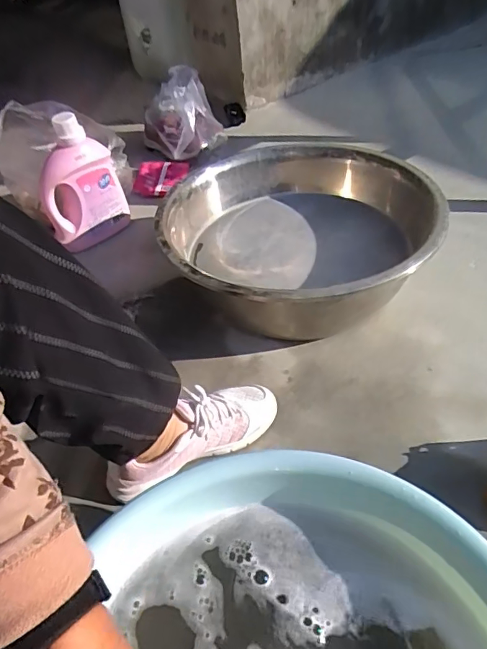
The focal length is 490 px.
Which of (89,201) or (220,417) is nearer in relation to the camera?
(220,417)

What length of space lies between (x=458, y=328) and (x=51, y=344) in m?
0.66

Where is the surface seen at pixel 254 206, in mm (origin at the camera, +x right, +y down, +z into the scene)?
(22, -247, 1020)

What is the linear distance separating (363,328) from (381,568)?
1.431 ft

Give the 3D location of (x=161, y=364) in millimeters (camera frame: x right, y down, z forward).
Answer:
(-99, 48, 588)

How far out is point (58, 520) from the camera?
1.006ft

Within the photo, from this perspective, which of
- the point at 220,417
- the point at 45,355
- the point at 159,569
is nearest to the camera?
the point at 45,355

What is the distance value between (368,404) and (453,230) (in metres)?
0.51

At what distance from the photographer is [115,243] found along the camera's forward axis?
107.7 cm

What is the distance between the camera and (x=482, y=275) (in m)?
0.93

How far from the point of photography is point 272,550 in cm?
49.9

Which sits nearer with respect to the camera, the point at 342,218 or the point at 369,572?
the point at 369,572

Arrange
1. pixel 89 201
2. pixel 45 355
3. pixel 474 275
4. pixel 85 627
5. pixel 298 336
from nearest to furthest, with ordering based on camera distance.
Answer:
pixel 85 627 → pixel 45 355 → pixel 298 336 → pixel 474 275 → pixel 89 201

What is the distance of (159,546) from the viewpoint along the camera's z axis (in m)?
0.50

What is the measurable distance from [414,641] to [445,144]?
51.28 inches

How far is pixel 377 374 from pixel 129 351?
414mm

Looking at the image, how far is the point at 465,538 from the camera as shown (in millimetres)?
433

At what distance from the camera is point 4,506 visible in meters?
0.29

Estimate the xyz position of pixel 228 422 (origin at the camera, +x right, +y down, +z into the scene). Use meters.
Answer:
(-0.020, 0.134, 0.665)

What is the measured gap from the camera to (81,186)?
3.308 ft

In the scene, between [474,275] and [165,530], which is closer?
[165,530]

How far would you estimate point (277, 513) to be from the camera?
0.52 meters

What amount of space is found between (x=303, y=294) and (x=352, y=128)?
921 millimetres
